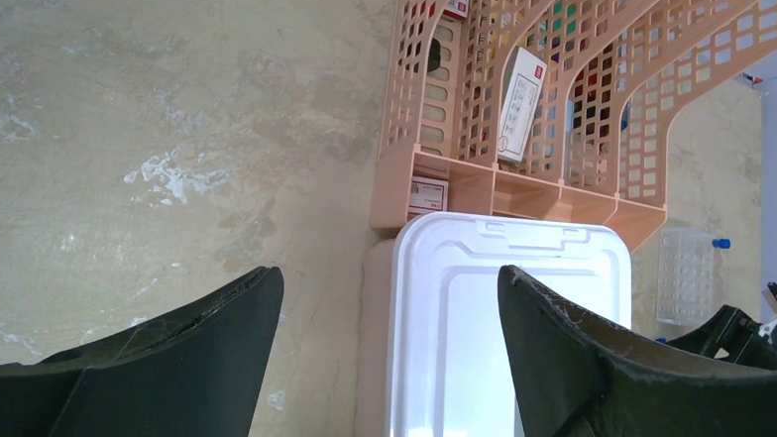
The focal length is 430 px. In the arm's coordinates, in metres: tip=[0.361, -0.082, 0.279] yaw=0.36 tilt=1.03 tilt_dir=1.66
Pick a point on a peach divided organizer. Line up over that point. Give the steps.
Peach divided organizer: at (718, 6)
Spot straight below the gripper: (278, 267)
Error right in the picture ≈ 0.346 m
Error up in the picture ≈ 0.238 m
Picture right, in the arm's axes = (cos(yaw), sin(yaw)) = (cos(0.36), sin(0.36)) = (0.936, 0.352)
Picture up, in the arm's axes = (-sin(yaw), cos(yaw)) = (-0.352, 0.936)
Move = error right × picture right + error up × picture up = 0.346 × (0.936, 0.352) + 0.238 × (-0.352, 0.936) = (0.240, 0.345) m
Goal = tip + move = (0.361, -0.082) + (0.240, 0.345) = (0.601, 0.263) m
Length of the move = √(0.240² + 0.345²) = 0.420 m
Lined up already (within 0.02 m)? 0.420 ≥ 0.02, so no
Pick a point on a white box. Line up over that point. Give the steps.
White box: at (522, 82)
Spot straight below the gripper: (278, 267)
Error right in the picture ≈ 0.227 m
Error up in the picture ≈ 0.191 m
Picture right, in the arm's axes = (cos(yaw), sin(yaw)) = (cos(0.36), sin(0.36)) = (0.936, 0.352)
Picture up, in the arm's axes = (-sin(yaw), cos(yaw)) = (-0.352, 0.936)
Move = error right × picture right + error up × picture up = 0.227 × (0.936, 0.352) + 0.191 × (-0.352, 0.936) = (0.145, 0.259) m
Goal = tip + move = (0.361, -0.082) + (0.145, 0.259) = (0.506, 0.177) m
Length of the move = √(0.145² + 0.259²) = 0.297 m
Lined up already (within 0.02 m)? 0.297 ≥ 0.02, so no
